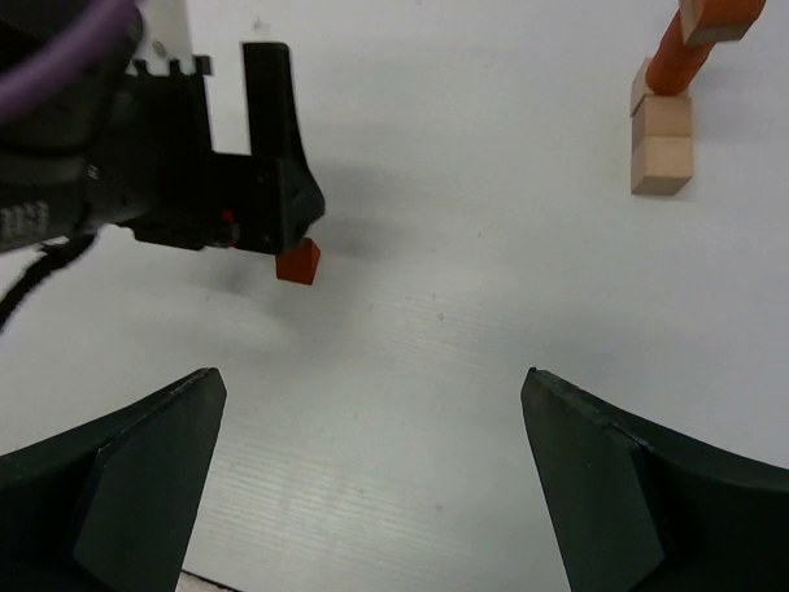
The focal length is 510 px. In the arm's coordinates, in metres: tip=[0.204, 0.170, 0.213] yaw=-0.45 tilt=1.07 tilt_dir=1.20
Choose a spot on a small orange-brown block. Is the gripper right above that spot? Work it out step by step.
Small orange-brown block: at (297, 266)
Where the gripper would land: (420, 402)
Offset right in the picture ≈ -0.088 m
Offset up in the picture ≈ 0.101 m
Picture right, in the arm's axes = (cos(yaw), sin(yaw)) = (cos(-0.45), sin(-0.45)) = (0.900, -0.435)
Picture up, in the arm's axes = (-sin(yaw), cos(yaw)) = (0.435, 0.900)
Move = offset right * picture right + offset up * picture up = -0.088 * (0.900, -0.435) + 0.101 * (0.435, 0.900) = (-0.035, 0.129) m
Goal = tip + move = (0.204, 0.170) + (-0.035, 0.129) = (0.169, 0.299) m
Distance to move = sqrt((-0.035)^2 + 0.129^2) = 0.134 m
Lined up (within 0.02 m)? 0.134 >= 0.02, so no
